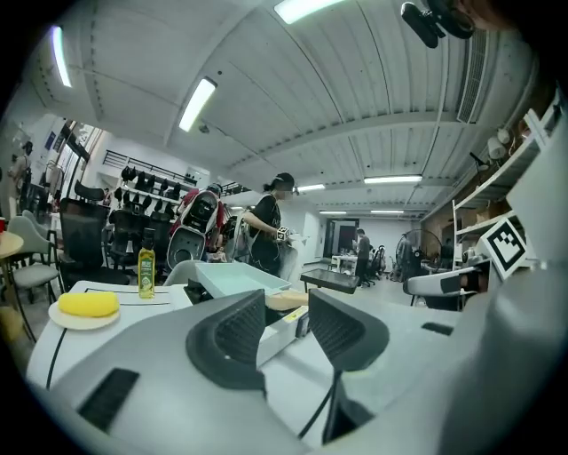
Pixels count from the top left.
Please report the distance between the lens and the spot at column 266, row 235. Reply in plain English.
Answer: Close to 1.04 metres.
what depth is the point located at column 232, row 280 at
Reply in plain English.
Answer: It's roughly 0.31 metres from the lens.
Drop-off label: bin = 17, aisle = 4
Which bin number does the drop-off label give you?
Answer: The label gives bin number 17.
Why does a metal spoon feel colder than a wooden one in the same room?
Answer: Metal conducts heat away from your hand faster than wood does, so it feels colder even at the same temperature.
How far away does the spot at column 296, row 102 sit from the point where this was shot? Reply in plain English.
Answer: About 1.45 metres.
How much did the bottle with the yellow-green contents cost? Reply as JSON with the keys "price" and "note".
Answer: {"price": null, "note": "The photo doesn't show what the bottle cost, so I can't tell."}
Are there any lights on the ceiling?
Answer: Yes, there are.
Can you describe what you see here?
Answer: My wrist camera shows black gripper fingers in front of a white table with a yellow object on a plate, a bottle and a pale tray, in a busy workshop-like room with people, chairs and shelves.
